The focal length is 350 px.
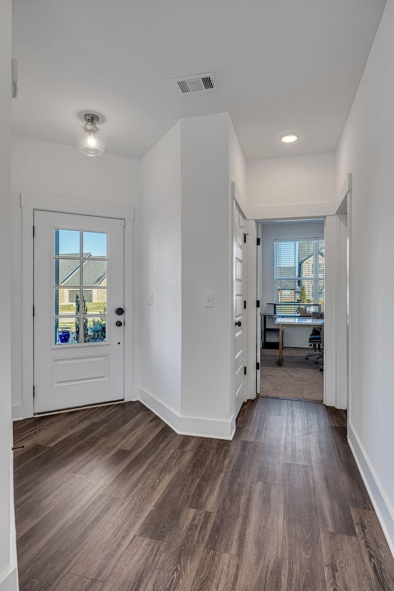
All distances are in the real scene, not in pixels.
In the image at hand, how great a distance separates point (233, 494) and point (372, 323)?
1307 millimetres

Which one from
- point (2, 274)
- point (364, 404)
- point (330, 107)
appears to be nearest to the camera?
point (2, 274)

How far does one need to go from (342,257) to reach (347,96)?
146 cm

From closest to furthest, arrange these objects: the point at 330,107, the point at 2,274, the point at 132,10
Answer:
the point at 2,274, the point at 132,10, the point at 330,107

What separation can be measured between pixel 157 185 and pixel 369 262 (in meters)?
2.08

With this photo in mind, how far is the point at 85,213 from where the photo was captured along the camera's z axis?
351 centimetres

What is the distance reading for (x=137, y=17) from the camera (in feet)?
6.08

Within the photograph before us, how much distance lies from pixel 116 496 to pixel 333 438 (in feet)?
5.86

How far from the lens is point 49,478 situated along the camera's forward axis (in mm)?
2221

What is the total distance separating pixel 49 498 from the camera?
2006 millimetres

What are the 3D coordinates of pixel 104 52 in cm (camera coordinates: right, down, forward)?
(-57, -149, 212)

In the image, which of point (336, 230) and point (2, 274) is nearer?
point (2, 274)

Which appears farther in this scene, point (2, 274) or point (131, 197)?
point (131, 197)

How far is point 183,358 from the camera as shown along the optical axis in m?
2.94

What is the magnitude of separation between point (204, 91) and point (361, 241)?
61.3 inches

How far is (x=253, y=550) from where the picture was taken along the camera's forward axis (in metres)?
1.62

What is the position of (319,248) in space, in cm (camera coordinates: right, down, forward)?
(257, -99, 731)

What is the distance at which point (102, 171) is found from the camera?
3.61 metres

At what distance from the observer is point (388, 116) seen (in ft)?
5.79

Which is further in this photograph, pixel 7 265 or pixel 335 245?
pixel 335 245

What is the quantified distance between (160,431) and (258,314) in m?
1.65

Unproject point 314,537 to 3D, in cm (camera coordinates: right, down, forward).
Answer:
(57, 118, 169)

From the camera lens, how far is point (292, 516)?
185cm
